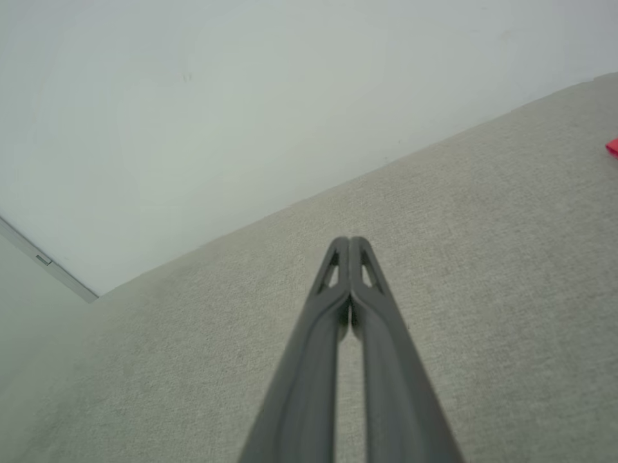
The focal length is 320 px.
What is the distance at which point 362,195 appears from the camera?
40.6cm

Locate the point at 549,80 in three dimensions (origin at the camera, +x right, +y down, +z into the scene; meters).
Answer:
(0.429, -0.272, 0.510)

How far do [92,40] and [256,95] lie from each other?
310mm

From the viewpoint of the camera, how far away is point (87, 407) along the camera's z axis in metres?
0.352

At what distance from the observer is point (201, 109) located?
0.641 m

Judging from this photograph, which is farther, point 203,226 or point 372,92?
point 203,226

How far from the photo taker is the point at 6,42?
0.620m

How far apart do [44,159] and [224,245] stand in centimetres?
55.4

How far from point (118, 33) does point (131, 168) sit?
0.269 metres

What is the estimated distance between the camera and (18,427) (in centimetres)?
40.1

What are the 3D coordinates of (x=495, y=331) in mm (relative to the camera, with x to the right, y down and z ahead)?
(114, 62, 182)

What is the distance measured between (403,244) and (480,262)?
0.234ft

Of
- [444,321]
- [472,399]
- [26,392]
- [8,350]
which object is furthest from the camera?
[8,350]

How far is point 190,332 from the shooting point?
0.353 metres

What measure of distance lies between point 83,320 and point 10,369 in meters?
0.358

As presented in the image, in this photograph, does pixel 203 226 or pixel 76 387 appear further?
pixel 203 226

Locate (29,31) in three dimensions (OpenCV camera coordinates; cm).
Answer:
(-51.5, -37.0, 60.3)

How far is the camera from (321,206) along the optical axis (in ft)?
1.468

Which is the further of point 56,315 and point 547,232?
point 56,315

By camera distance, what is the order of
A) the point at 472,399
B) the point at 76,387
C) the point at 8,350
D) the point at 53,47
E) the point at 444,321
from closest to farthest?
the point at 472,399, the point at 444,321, the point at 76,387, the point at 53,47, the point at 8,350

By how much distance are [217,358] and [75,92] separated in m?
0.657

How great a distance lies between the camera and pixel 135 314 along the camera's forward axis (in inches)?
18.91

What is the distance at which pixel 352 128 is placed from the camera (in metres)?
0.614
